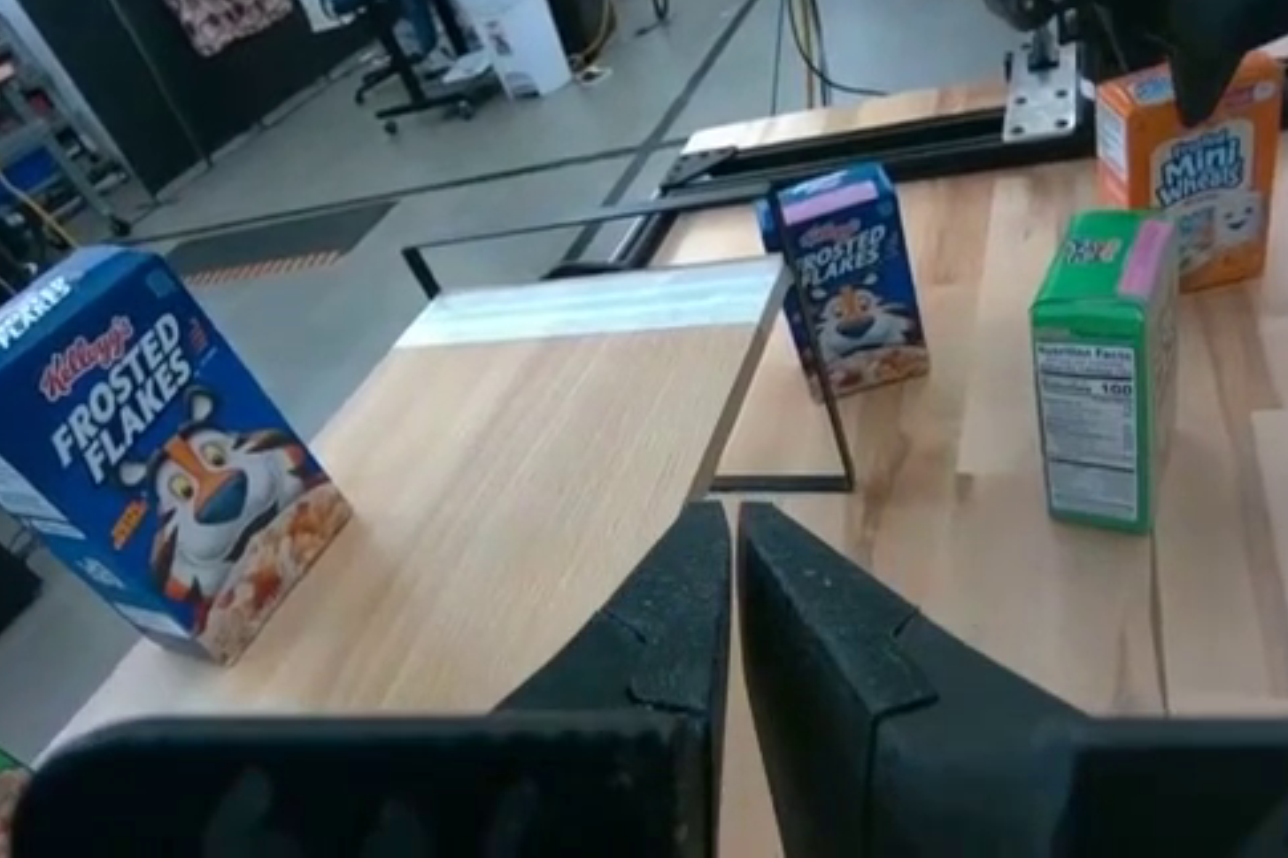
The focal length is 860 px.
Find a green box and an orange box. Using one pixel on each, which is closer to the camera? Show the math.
Green box: at (1103, 314), depth ≈ 31.8 cm
Orange box: at (1191, 171), depth ≈ 44.2 cm
Compare the depths: 31.8 < 44.2
Answer: green box
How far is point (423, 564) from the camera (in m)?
0.295
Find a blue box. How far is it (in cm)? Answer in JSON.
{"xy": [94, 405], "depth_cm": 24.8}
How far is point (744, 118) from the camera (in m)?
3.094
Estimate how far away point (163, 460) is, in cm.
26.6
